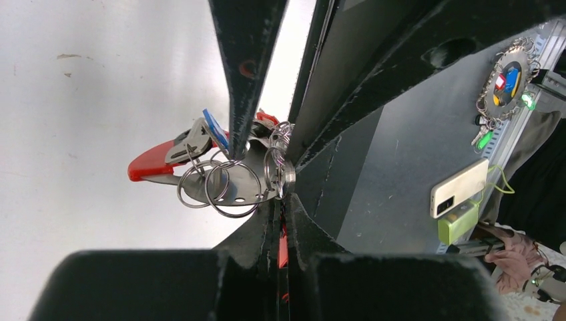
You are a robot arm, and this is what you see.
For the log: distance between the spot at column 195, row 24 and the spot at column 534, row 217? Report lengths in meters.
1.054 m

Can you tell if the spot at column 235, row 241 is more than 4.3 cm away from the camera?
yes

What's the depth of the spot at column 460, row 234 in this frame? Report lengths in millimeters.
659 mm

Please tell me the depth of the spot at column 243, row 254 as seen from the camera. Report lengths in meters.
0.073 m

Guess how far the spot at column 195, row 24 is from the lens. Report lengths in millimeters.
289 mm

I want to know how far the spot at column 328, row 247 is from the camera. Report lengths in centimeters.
8.0 cm

